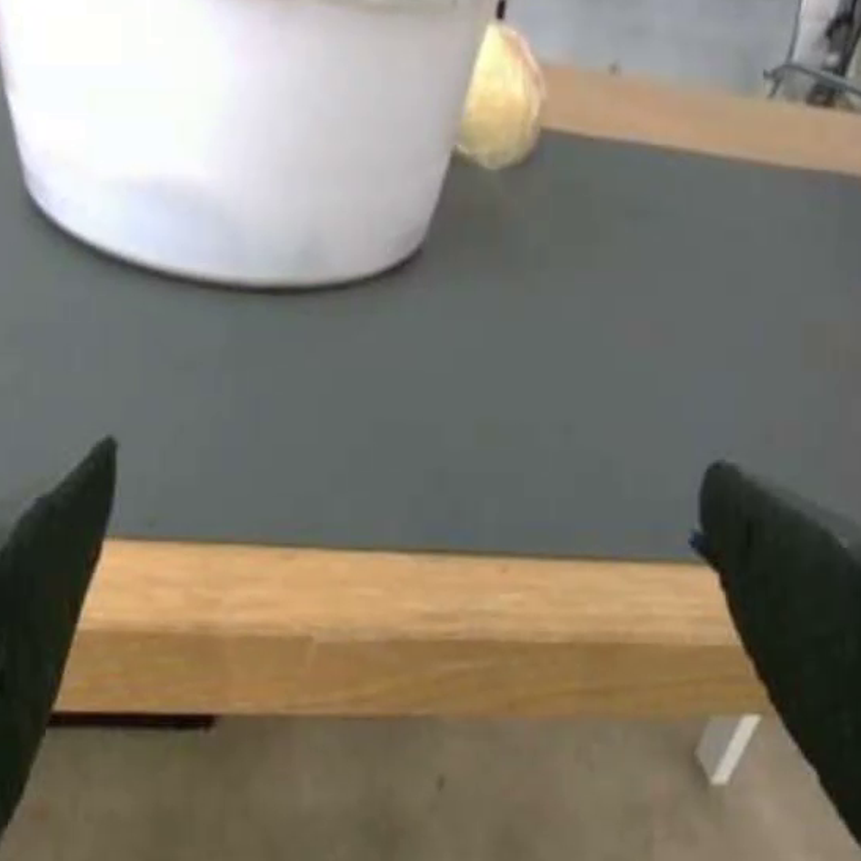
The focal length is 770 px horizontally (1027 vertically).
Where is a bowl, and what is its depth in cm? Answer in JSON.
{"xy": [236, 90], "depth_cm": 26.3}
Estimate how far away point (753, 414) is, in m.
0.305
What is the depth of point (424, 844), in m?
1.089
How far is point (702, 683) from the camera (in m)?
0.224
